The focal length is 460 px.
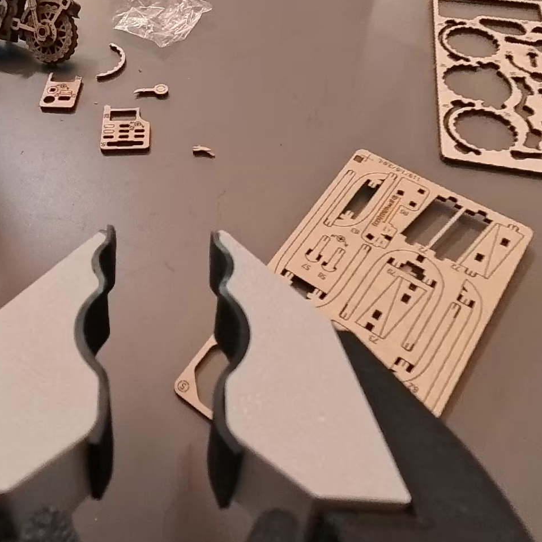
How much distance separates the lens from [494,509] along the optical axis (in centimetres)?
7.0

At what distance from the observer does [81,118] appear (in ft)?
0.850

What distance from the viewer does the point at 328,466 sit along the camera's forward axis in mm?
70

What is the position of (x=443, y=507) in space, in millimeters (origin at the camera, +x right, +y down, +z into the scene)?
(21, 32, 69)

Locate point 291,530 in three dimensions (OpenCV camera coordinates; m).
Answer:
(0.001, 0.033, 0.060)

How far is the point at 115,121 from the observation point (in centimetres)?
25.7

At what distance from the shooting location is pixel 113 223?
0.738 feet

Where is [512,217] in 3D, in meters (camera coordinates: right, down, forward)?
(0.114, -0.027, 0.267)

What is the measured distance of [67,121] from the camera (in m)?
0.256

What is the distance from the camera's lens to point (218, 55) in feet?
1.002

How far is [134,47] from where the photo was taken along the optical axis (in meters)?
0.299

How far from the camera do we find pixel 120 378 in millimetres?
186
